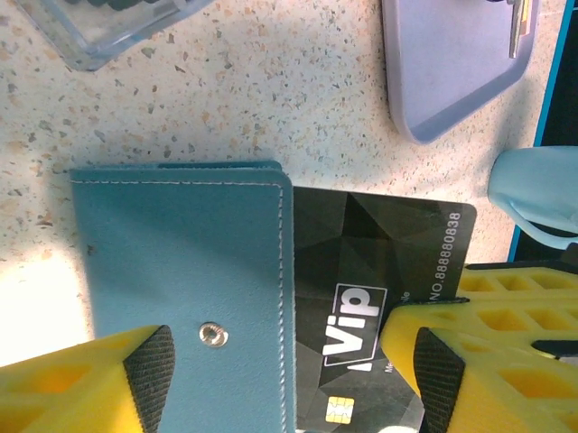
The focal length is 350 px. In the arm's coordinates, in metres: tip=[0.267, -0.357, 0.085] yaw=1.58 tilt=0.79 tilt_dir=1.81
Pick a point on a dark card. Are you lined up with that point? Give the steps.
Dark card: at (372, 253)
Where the gripper would land, going straight down: (272, 330)
Gap right in the image ≈ 0.025 m
Gap up in the image ≈ 0.021 m
Image right, in the arm's axes = (cos(yaw), sin(yaw)) = (cos(1.58), sin(1.58)) = (-0.009, 1.000)
Image up, in the arm's axes = (-sin(yaw), cos(yaw)) = (-1.000, -0.009)
Move = gap right * image right + gap up * image up = 0.025 * (-0.009, 1.000) + 0.021 * (-1.000, -0.009) = (-0.021, 0.025) m
Target = tip + move = (0.267, -0.357) + (-0.021, 0.025) = (0.246, -0.332) m
Distance to move = sqrt((-0.021)^2 + 0.025^2) = 0.033 m
Lined up (within 0.02 m)? 0.033 >= 0.02, so no
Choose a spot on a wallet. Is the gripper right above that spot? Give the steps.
Wallet: at (187, 243)
Where the gripper would land, going straight down: (272, 330)
Gap right in the image ≈ -0.014 m
Gap up in the image ≈ 0.025 m
Image right, in the arm's axes = (cos(yaw), sin(yaw)) = (cos(1.58), sin(1.58)) = (-0.009, 1.000)
Image up, in the arm's axes = (-sin(yaw), cos(yaw)) = (-1.000, -0.009)
Move = gap right * image right + gap up * image up = -0.014 * (-0.009, 1.000) + 0.025 * (-1.000, -0.009) = (-0.025, -0.014) m
Target = tip + move = (0.267, -0.357) + (-0.025, -0.014) = (0.242, -0.371) m
Distance to move = sqrt((-0.025)^2 + (-0.014)^2) = 0.029 m
Lined up (within 0.02 m)? 0.029 >= 0.02, so no
